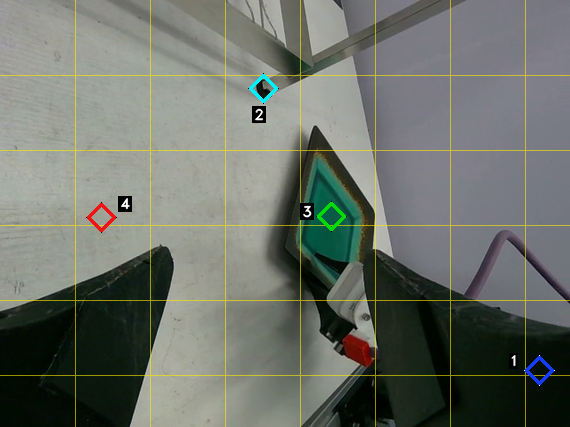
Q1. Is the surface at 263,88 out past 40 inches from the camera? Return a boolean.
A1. False

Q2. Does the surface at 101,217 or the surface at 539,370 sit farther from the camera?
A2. Farther: the surface at 101,217

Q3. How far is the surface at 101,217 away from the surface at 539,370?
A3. Roughly 9.7 inches.

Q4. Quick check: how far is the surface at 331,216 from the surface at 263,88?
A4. Just about 7.7 inches.

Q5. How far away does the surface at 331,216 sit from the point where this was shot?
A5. It's roughly 19.5 inches from the lens.

